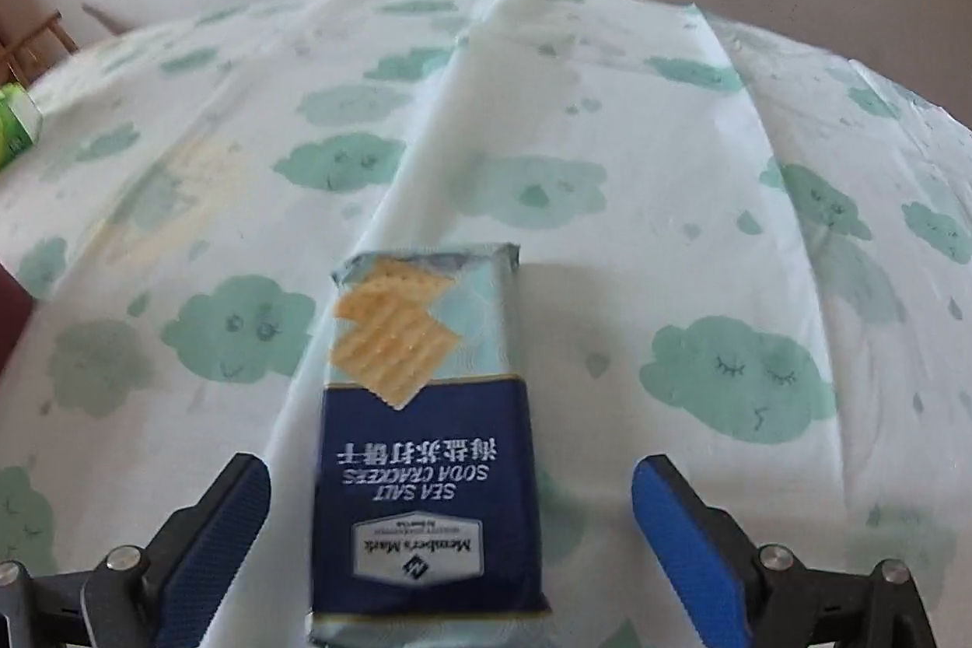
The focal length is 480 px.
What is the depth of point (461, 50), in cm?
23.1
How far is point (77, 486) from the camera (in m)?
0.127
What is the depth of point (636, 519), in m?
0.106
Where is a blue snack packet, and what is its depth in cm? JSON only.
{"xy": [425, 529], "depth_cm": 10.2}
